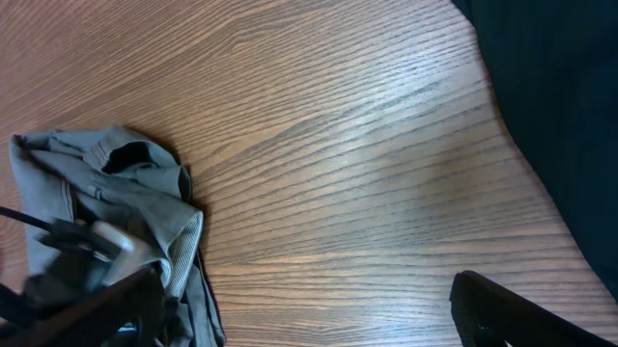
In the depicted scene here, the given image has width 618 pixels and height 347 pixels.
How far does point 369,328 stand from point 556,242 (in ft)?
0.537

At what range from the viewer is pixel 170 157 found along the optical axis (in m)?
0.318

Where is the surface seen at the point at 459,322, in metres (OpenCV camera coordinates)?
(0.045, 0.044, 0.091)

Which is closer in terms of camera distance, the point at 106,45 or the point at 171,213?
the point at 171,213

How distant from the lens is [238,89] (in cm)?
28.6

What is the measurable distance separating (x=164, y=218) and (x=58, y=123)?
219 millimetres

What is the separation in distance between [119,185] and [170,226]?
0.083 m

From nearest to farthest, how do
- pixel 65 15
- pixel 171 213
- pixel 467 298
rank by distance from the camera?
pixel 467 298, pixel 171 213, pixel 65 15

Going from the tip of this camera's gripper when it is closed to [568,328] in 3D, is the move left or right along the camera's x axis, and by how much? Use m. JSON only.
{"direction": "right", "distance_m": 0.050}

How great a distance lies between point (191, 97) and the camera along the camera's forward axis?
30.6 centimetres

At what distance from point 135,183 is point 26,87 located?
22.3 cm

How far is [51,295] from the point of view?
24.2 cm

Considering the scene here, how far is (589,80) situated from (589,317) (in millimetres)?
164

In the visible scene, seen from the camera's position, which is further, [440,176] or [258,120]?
[258,120]

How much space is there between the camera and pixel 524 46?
19.0cm

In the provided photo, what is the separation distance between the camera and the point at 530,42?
0.621 feet

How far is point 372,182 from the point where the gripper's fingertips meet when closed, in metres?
0.174

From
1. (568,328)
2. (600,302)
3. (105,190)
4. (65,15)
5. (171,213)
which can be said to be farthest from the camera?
(65,15)

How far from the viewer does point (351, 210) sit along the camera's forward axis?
10.56 inches

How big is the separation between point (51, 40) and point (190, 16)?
20.3 centimetres

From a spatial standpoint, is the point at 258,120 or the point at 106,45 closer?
the point at 258,120

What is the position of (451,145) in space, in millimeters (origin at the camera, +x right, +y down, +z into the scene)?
(107, -20, 231)

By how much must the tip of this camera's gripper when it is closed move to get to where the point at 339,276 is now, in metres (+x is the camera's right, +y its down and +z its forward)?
(0.030, 0.060, 0.189)

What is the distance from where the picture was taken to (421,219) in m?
0.248

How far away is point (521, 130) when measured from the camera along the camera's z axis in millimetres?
204

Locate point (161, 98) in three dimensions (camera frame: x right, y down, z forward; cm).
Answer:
(-14.8, -7.5, 32.0)

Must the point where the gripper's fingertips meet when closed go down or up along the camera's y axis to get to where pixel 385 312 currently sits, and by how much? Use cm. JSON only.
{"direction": "down", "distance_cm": 8.9}
